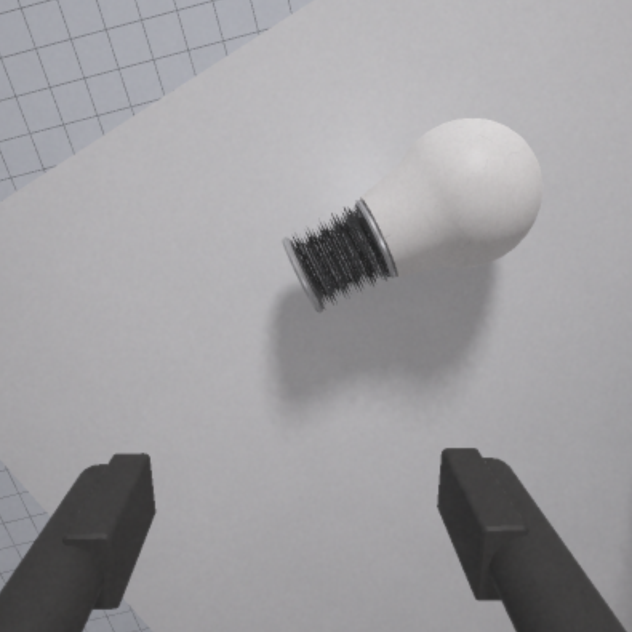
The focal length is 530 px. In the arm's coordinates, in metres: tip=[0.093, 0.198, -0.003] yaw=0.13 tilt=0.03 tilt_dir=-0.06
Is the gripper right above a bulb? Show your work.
Bulb: pixel (428, 212)
Where the gripper would land: (289, 343)
Error right in the image ≈ 0.037 m
Error up in the image ≈ 0.049 m
Image right, in the arm's axes = (cos(yaw), sin(yaw)) = (cos(0.13), sin(0.13)) = (0.992, 0.130)
Image up, in the arm's axes = (-sin(yaw), cos(yaw)) = (-0.130, 0.992)
Move = error right * image right + error up * image up = 0.037 * (0.992, 0.130) + 0.049 * (-0.130, 0.992) = (0.030, 0.053) m
New position = tip + move = (0.093, 0.198) + (0.030, 0.053) = (0.123, 0.251) m
Length of the move = sqrt(0.030^2 + 0.053^2) = 0.061 m
Lined up (within 0.02 m)? 0.061 >= 0.02, so no
